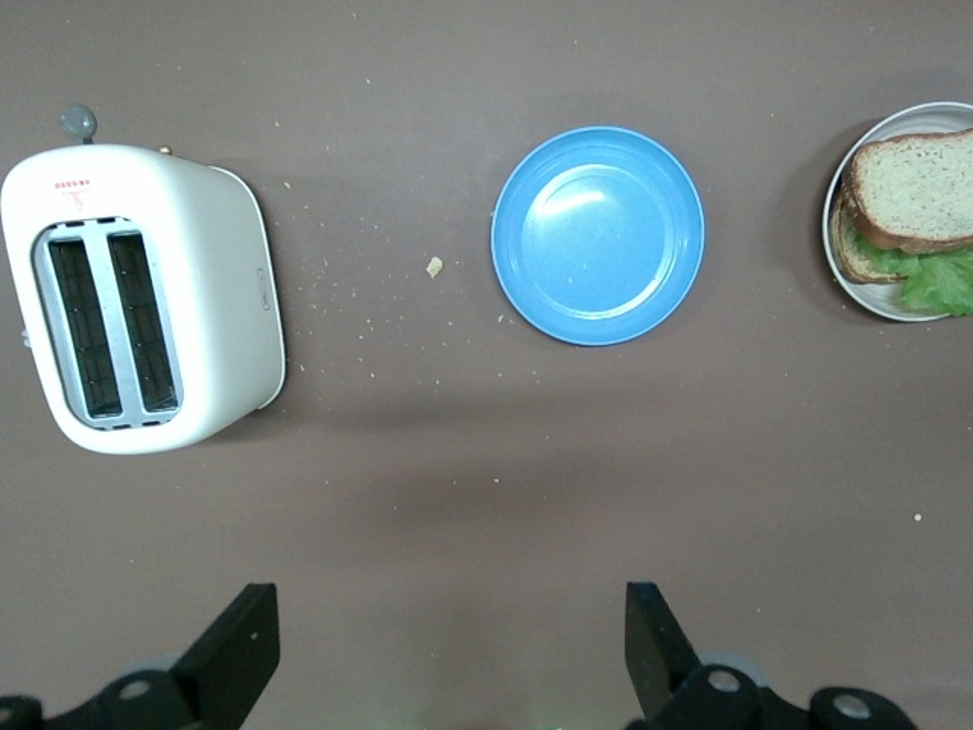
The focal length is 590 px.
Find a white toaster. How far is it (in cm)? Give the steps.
Location: (140, 254)
Edges: (117, 144), (177, 446)
Apparent size = √((177 - 117)² + (446 - 144)²) = 308 px
Real size ≈ 21.5 cm
Depth = focal length × real size / apparent size = 590 × 21.5 / 308 = 41.2 cm
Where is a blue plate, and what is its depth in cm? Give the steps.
Location: (599, 212)
Edges: (597, 128), (597, 344)
Apparent size = 344 - 128 = 216 px
Real size ≈ 19.9 cm
Depth = focal length × real size / apparent size = 590 × 19.9 / 216 = 54.4 cm
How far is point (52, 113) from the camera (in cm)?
54.1
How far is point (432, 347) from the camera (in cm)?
58.8
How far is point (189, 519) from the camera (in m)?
0.620
